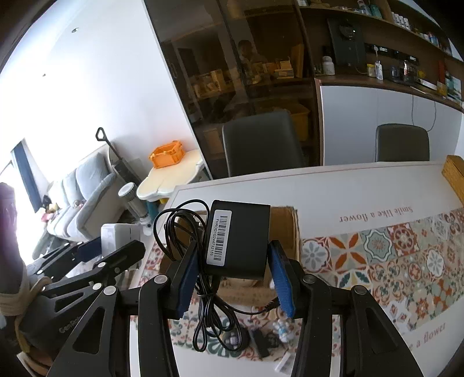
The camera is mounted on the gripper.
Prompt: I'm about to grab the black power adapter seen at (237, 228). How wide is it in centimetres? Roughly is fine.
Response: Close to 4 centimeters.

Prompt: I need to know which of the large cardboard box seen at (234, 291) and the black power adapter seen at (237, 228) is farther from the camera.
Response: The more distant is the large cardboard box.

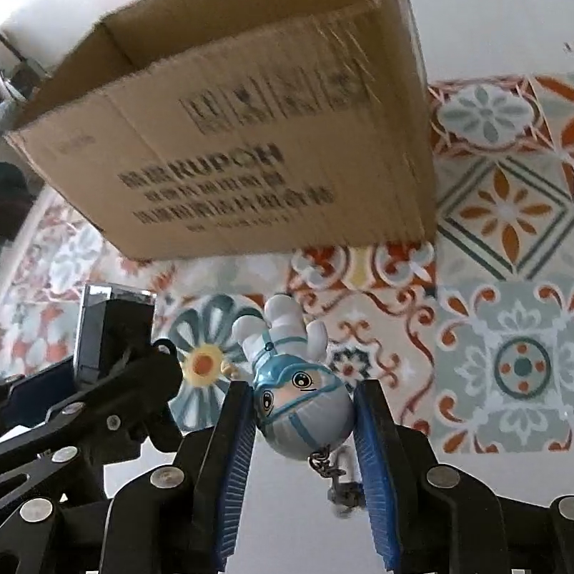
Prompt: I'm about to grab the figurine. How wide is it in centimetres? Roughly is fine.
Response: Close to 2 centimeters.

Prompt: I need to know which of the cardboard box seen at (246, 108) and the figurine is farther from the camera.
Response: The more distant is the cardboard box.

